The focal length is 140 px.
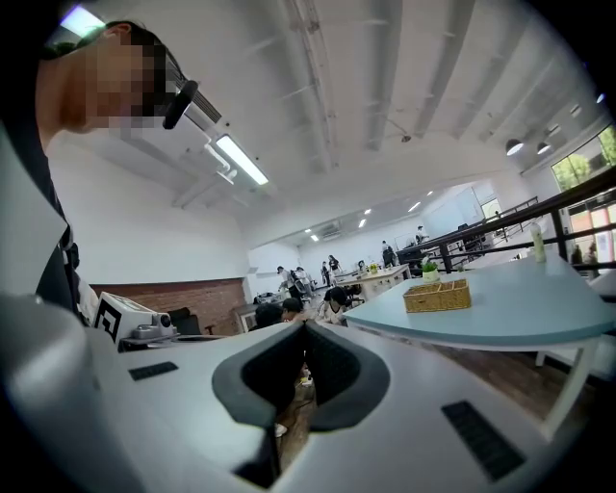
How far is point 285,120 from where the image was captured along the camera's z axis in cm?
187.7

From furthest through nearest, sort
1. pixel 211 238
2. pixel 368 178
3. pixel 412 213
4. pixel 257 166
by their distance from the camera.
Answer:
pixel 412 213 > pixel 368 178 > pixel 211 238 > pixel 257 166

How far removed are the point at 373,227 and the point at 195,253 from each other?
5650 millimetres

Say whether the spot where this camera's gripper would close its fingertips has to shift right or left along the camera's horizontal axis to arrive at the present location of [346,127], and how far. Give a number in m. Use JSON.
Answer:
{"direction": "right", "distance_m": 0.776}

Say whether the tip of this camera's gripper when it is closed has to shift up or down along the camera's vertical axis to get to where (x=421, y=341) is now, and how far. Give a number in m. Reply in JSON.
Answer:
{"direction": "down", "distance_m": 0.294}

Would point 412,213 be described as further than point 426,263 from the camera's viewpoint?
Yes

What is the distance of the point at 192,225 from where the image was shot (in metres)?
2.292

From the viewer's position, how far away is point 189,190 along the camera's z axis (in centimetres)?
177.1

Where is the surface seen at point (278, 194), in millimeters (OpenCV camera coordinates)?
(-762, -1401, 3557)

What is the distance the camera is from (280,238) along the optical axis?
347.7 cm

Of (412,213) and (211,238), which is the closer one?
(211,238)

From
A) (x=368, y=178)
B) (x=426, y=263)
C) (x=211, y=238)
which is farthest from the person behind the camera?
(x=368, y=178)

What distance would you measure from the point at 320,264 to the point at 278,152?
4279 mm

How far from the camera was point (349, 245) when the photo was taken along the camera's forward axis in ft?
18.125

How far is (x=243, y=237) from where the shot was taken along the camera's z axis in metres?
3.653

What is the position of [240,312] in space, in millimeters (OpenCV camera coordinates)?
(-1383, 1281, 2656)

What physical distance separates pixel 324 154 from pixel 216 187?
230.8 centimetres

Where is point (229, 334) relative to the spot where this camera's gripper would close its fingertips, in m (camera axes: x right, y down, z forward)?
(-1.586, 1.672, 2.375)

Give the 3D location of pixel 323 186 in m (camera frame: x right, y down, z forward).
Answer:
(0.376, -1.519, 3.311)

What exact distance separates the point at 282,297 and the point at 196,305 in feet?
9.412

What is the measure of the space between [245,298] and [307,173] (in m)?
3.448

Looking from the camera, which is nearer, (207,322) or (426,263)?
(426,263)

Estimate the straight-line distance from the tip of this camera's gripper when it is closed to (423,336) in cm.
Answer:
58.8

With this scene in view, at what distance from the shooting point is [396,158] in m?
2.984

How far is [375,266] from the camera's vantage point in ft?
8.780

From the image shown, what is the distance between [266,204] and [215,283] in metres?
2.257

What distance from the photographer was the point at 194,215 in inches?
94.19
